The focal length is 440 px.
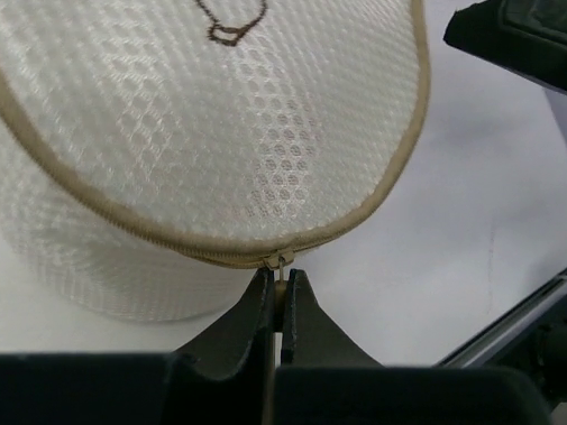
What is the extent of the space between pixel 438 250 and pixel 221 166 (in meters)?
0.29

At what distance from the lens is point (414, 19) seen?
17.8 centimetres

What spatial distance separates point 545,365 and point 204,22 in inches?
15.73

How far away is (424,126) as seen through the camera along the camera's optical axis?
1.350 feet

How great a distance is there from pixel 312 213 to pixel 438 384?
11.5cm

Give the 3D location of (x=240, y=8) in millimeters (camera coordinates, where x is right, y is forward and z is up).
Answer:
(-13, 137, 63)

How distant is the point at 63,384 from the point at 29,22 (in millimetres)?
113

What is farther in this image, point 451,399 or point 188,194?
point 188,194

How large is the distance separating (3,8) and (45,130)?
0.107 ft

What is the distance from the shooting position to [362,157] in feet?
0.51

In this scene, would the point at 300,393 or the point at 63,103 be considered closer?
the point at 300,393

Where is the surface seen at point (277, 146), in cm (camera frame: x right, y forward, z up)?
(-0.2, 14.1, 2.1)

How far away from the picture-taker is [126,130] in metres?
0.12

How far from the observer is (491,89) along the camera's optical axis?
493 mm

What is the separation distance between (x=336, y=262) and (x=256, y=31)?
20.5 cm

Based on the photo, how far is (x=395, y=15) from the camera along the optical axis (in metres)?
0.17

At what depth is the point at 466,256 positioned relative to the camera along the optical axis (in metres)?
0.39

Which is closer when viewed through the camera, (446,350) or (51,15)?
(51,15)

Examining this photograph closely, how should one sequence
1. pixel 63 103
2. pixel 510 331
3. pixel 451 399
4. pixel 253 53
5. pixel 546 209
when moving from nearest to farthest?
pixel 451 399
pixel 63 103
pixel 253 53
pixel 510 331
pixel 546 209

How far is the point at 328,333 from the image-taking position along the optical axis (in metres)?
0.09

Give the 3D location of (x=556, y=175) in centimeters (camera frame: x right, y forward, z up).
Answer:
(33.2, 51.8, 4.5)

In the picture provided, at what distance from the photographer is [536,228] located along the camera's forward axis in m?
0.46

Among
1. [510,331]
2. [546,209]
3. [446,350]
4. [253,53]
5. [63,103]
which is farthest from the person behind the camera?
[546,209]
